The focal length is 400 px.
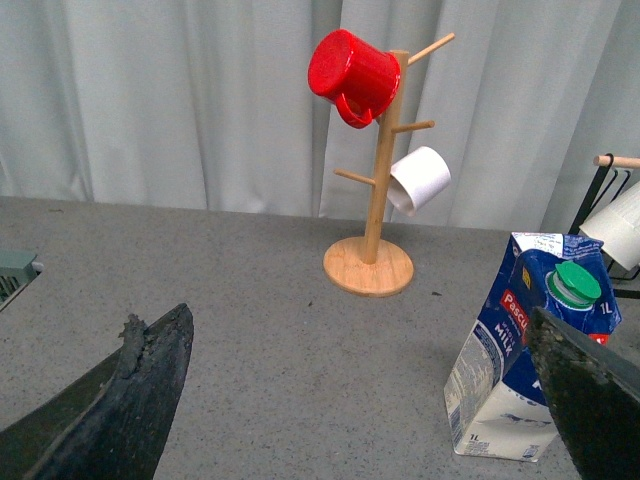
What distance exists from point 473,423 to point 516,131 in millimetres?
458

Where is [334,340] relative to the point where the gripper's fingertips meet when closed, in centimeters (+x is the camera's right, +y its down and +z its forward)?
(0.9, 9.0, 36.9)

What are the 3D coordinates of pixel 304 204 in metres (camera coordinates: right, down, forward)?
(-0.026, -0.071, 0.692)

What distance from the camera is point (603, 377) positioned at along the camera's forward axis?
76 mm

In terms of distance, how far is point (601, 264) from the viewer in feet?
0.909

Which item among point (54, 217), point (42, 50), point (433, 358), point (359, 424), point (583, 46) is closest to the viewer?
point (359, 424)

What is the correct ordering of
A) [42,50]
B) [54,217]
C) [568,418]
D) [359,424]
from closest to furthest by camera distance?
[568,418] < [359,424] < [42,50] < [54,217]

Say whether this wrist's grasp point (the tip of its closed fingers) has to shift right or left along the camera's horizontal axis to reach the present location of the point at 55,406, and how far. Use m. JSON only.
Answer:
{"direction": "left", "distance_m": 0.052}

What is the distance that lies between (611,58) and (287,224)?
0.538m

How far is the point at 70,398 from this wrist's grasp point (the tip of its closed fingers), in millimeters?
62

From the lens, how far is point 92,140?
64.6 cm

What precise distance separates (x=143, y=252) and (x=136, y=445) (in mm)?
565

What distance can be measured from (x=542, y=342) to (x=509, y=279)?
0.760ft

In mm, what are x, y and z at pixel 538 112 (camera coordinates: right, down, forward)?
(325, -198, 588)

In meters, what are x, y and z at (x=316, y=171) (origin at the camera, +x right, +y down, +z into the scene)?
(-0.005, -0.124, 0.665)

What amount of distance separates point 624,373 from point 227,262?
542 mm

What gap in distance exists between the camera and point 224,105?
0.609m

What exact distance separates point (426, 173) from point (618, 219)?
0.837 ft

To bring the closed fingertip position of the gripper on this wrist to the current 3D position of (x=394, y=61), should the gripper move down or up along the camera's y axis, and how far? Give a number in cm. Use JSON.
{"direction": "up", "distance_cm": 21.0}

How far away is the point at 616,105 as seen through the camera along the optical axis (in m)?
0.600

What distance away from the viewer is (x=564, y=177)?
67.4 cm

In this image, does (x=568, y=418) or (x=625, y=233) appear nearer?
(x=568, y=418)

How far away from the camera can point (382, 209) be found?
526mm

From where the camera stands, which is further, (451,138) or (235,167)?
(235,167)

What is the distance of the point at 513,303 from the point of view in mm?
310

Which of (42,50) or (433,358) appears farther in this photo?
(42,50)

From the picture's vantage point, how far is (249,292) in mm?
531
